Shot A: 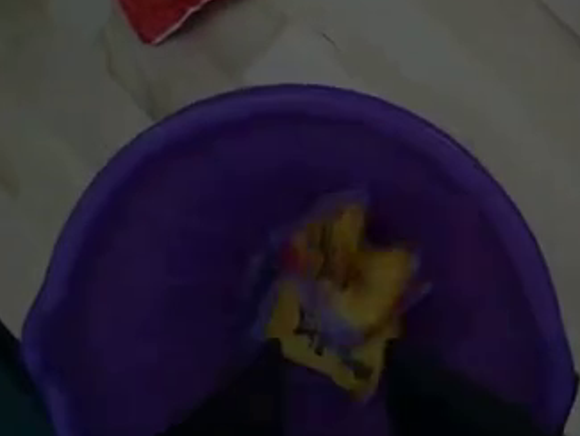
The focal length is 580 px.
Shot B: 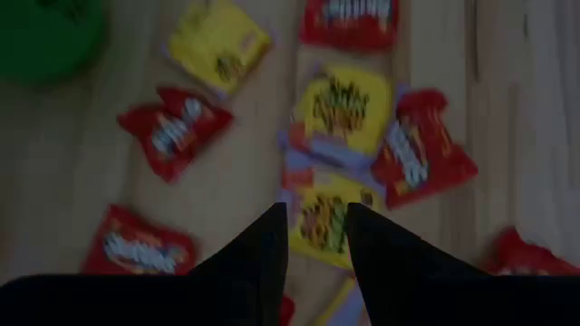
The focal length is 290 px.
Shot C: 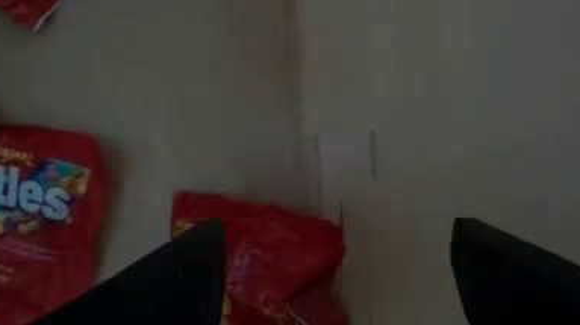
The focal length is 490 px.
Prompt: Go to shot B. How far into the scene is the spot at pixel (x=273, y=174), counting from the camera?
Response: 233 millimetres.

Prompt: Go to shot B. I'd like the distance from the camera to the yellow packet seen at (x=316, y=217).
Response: 207 millimetres.

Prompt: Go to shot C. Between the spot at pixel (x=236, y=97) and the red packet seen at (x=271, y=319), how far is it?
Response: 69 millimetres.

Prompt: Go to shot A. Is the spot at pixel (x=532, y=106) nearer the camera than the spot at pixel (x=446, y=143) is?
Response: No.

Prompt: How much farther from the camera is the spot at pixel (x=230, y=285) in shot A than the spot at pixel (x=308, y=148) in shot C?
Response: 76 millimetres.

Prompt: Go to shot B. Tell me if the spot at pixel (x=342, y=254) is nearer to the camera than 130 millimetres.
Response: No.

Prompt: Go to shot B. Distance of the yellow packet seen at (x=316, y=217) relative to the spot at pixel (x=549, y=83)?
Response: 207 millimetres.

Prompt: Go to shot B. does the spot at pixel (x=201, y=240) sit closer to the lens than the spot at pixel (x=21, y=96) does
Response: Yes.

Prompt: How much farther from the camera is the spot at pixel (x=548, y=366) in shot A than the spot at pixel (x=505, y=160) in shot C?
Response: 24 millimetres.

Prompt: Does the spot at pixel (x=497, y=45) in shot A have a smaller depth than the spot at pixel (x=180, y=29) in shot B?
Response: No.

